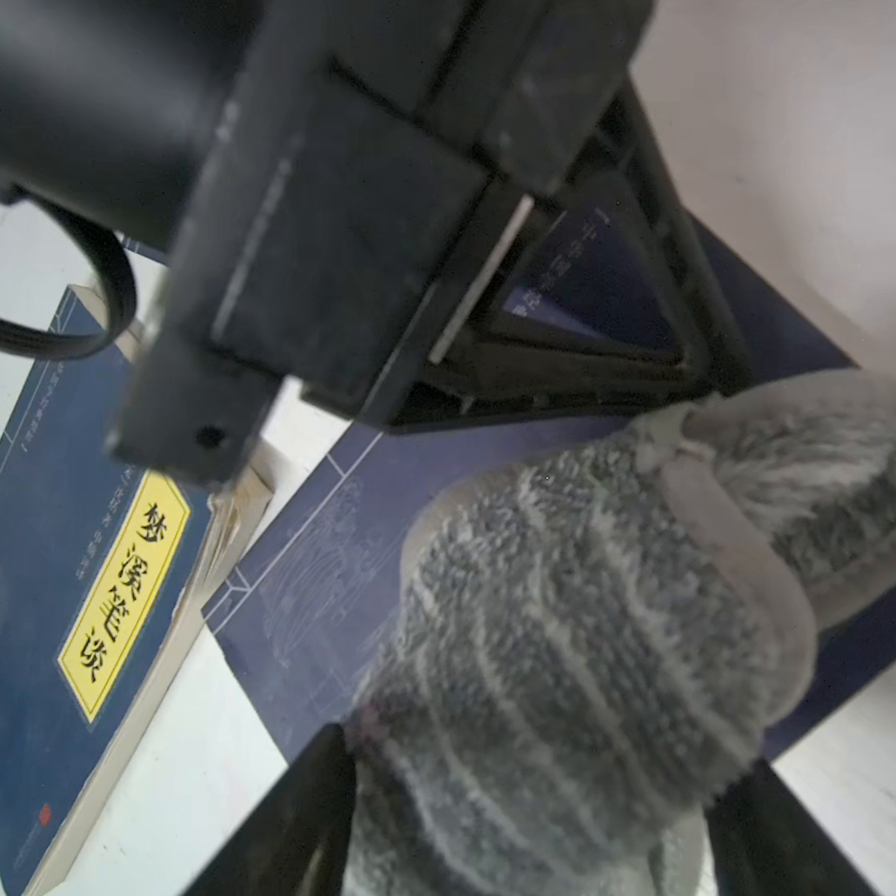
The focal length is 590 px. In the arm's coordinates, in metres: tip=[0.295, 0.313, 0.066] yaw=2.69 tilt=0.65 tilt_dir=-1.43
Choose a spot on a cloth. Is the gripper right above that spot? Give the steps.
Cloth: pixel (582, 611)
Where the gripper would land: (511, 761)
Gap right in the picture ≈ 0.014 m
Gap up in the picture ≈ 0.026 m
Picture right, in the arm's axes = (cos(yaw), sin(yaw)) = (cos(2.69), sin(2.69)) = (-0.900, 0.436)
Picture up, in the arm's axes = (-sin(yaw), cos(yaw)) = (-0.436, -0.900)
Move = gap right × picture right + gap up × picture up = 0.014 × (-0.900, 0.436) + 0.026 × (-0.436, -0.900) = (-0.024, -0.017) m
New position = tip + move = (0.295, 0.313) + (-0.024, -0.017) = (0.271, 0.296) m
Length of the move = √((-0.024)² + (-0.017)²) = 0.029 m
Lined up (within 0.02 m)? 0.029 ≥ 0.02, so no
